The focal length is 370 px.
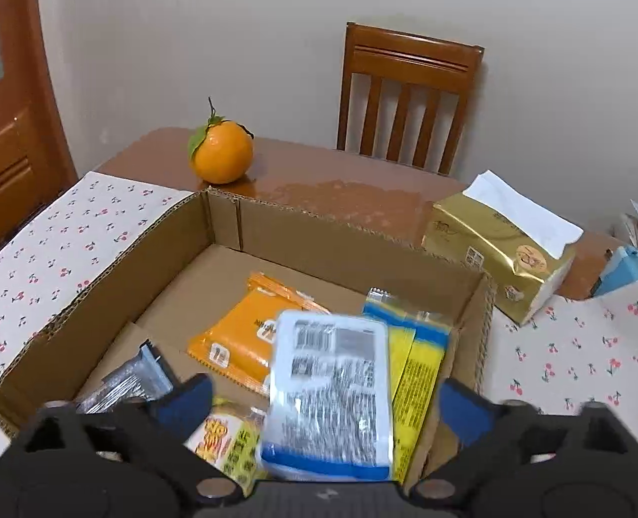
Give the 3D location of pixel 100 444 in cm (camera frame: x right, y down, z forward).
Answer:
(-5.5, 4.4, 7.2)

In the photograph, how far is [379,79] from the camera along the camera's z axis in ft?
3.21

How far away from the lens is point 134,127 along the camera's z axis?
1.49 metres

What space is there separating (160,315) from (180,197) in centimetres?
19.7

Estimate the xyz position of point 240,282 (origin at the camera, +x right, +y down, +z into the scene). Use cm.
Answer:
(-6.7, 2.0, 31.4)

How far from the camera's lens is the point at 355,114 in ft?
3.55

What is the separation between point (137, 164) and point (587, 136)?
115.6cm

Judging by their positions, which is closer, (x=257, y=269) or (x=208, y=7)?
(x=257, y=269)

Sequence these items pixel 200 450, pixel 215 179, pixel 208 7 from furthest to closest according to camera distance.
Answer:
pixel 208 7 → pixel 215 179 → pixel 200 450

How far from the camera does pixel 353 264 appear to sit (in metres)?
0.30

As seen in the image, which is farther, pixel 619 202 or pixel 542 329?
pixel 619 202

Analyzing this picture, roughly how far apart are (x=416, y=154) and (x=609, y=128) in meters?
0.63

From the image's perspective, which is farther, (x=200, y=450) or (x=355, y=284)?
(x=355, y=284)

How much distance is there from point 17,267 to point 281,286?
1.115 feet

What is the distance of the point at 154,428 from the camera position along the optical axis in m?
0.07

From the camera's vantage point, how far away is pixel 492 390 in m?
0.26

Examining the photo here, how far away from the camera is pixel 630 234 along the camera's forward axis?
807 mm

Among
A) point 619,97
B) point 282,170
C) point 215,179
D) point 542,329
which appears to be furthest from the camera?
point 619,97

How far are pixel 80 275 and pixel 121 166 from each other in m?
0.24

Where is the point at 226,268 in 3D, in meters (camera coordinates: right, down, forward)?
(-0.082, 0.008, 0.325)

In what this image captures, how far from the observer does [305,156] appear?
0.52 m

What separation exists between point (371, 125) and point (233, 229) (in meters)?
0.85

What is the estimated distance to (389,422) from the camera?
0.656 feet
